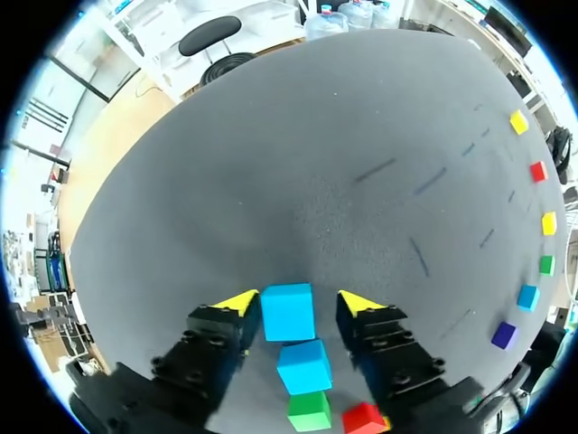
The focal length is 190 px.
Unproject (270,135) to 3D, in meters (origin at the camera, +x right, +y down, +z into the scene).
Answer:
(-0.022, -0.070, 0.142)

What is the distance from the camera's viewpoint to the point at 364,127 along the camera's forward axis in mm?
138

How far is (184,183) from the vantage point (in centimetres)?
14.4

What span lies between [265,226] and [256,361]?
113 millimetres

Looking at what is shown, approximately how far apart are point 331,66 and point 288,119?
0.290ft

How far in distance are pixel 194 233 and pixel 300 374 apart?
5.16 inches

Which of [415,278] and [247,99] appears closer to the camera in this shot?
[415,278]

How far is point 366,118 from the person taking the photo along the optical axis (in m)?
0.138

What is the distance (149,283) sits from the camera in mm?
137

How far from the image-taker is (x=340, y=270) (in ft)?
0.418

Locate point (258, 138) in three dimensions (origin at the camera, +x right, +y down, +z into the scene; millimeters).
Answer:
(-32, -67, 143)

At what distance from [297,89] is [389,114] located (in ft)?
0.288

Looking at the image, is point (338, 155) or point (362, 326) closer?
point (362, 326)

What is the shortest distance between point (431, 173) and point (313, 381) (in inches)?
7.19

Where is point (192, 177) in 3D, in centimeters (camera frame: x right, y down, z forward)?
(-9.1, -3.8, 14.4)

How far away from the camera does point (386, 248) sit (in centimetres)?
12.6

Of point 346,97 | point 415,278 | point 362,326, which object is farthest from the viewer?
point 346,97

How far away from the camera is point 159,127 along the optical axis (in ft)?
0.512

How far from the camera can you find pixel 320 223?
13.2 centimetres

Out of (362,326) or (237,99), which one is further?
(237,99)

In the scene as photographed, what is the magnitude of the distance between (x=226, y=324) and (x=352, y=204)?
0.109 meters

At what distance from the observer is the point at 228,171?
0.465ft

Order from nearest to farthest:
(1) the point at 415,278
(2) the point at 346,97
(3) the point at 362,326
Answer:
(3) the point at 362,326
(1) the point at 415,278
(2) the point at 346,97
